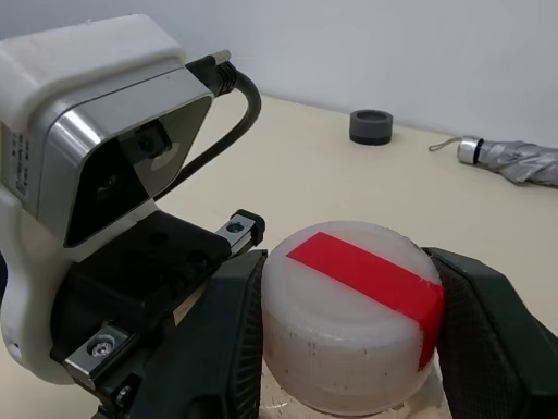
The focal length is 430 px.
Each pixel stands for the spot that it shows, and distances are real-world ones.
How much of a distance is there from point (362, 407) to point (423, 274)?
29 millimetres

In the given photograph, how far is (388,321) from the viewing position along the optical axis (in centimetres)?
7.6

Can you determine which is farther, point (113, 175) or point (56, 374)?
point (56, 374)

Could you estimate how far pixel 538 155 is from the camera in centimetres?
51.1

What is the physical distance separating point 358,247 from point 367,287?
0.012 metres

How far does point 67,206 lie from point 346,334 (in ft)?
0.249

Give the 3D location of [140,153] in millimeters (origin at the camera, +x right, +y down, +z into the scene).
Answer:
(-38, -15, 121)

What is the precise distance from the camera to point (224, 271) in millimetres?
87

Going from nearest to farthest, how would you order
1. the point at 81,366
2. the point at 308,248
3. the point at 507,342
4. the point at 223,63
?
the point at 507,342, the point at 308,248, the point at 81,366, the point at 223,63

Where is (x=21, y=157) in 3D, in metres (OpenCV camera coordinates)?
(-0.062, -0.013, 0.106)

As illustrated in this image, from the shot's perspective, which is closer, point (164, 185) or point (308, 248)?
point (308, 248)

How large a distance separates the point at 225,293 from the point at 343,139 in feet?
2.014

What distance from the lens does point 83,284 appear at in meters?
0.141

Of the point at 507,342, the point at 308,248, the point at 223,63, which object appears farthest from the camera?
the point at 223,63

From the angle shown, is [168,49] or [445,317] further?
[168,49]

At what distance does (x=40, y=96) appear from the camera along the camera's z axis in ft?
0.320

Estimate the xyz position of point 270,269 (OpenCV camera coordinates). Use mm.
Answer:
(-2, 13, 92)

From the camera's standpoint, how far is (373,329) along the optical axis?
0.076 meters

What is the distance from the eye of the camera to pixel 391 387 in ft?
0.264

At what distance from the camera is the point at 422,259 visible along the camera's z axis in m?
0.088

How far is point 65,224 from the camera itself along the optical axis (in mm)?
115

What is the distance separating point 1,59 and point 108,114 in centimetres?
2.5
